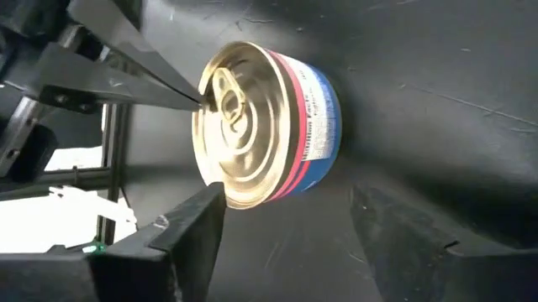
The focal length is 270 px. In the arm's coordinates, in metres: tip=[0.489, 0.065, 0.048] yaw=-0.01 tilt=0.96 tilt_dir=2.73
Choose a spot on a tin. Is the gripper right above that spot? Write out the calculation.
Tin: pixel (269, 122)
Where the gripper would land: (364, 184)
Gap right in the picture ≈ -0.018 m
Gap up in the picture ≈ 0.030 m
Picture right, in the arm's axes = (cos(yaw), sin(yaw)) = (cos(-0.01), sin(-0.01)) = (1.000, -0.010)
Picture up, in the arm's axes = (-sin(yaw), cos(yaw)) = (0.010, 1.000)
Move = gap right × picture right + gap up × picture up = -0.018 × (1.000, -0.010) + 0.030 × (0.010, 1.000) = (-0.018, 0.030) m
New position = tip + move = (0.489, 0.065) + (-0.018, 0.030) = (0.471, 0.095) m
Length of the move = √((-0.018)² + 0.030²) = 0.035 m
Lined up (within 0.02 m)? 0.035 ≥ 0.02, so no
